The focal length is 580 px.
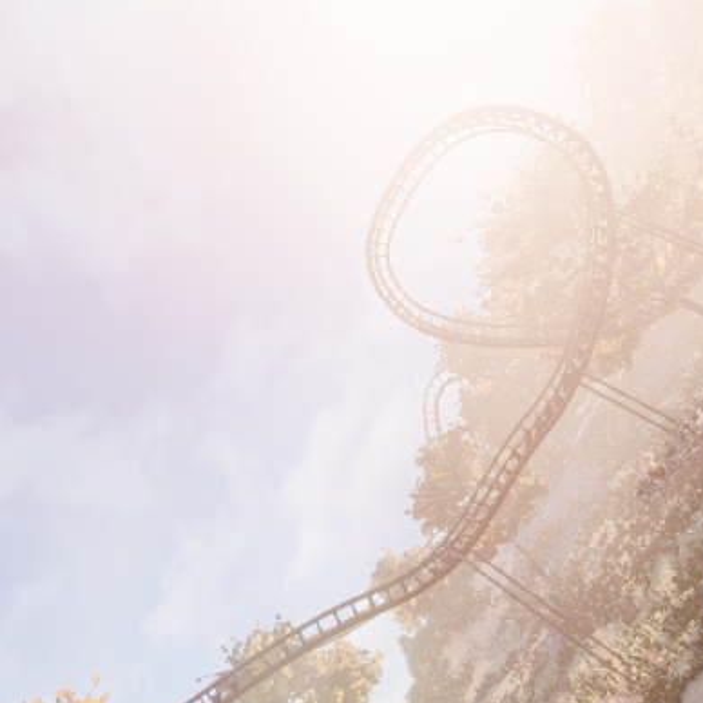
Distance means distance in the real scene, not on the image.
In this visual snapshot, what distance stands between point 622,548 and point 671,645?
62.8 feet

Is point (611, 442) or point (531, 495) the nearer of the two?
point (531, 495)

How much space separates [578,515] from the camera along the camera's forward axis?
177 feet

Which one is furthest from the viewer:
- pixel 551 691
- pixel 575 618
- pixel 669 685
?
pixel 575 618

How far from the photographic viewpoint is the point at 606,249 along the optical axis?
28.6m

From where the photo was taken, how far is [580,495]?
5721 centimetres

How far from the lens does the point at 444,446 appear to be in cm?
4667

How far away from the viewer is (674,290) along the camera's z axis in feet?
122

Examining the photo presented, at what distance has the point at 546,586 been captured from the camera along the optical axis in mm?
47569

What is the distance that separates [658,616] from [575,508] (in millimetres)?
34092

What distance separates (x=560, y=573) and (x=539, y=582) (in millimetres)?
6838

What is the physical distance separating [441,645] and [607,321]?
4965 centimetres

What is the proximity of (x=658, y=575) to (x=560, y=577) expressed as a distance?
1930 cm

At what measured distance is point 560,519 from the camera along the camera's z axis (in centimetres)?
5686

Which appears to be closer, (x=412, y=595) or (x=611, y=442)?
(x=412, y=595)

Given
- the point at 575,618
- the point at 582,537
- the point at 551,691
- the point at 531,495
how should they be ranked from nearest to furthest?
the point at 551,691, the point at 575,618, the point at 531,495, the point at 582,537

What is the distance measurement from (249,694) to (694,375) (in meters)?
45.3

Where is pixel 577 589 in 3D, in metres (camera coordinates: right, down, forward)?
(16.71, 17.72, 40.63)

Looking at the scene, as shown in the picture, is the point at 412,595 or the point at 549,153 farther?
the point at 549,153

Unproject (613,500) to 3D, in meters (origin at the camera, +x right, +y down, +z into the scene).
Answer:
(22.00, 12.70, 46.65)

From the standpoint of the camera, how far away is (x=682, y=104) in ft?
187

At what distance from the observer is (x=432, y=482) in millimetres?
46649

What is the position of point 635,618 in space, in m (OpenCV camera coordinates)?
(15.38, 14.54, 29.50)
